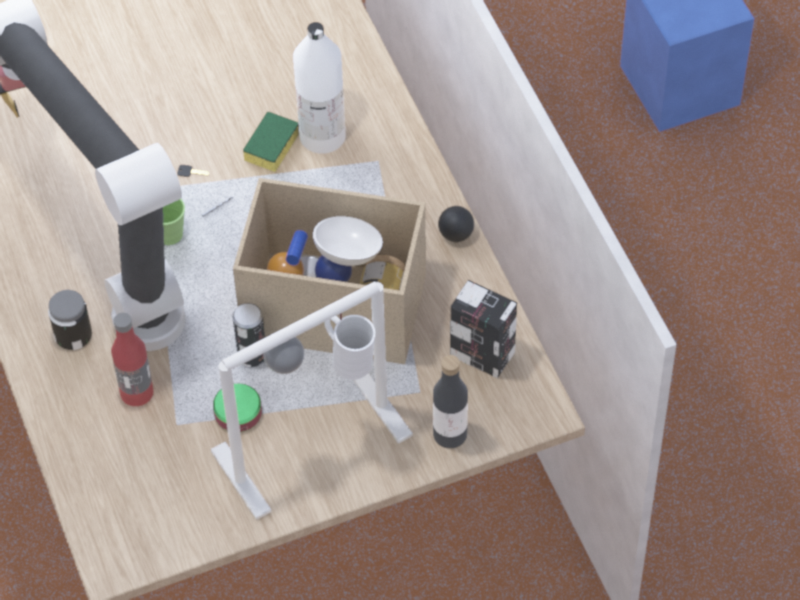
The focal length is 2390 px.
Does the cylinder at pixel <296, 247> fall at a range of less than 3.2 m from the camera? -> No
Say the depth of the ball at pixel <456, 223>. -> 4.35 m
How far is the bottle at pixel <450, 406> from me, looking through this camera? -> 4.04 m
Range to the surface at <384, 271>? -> 4.27 m
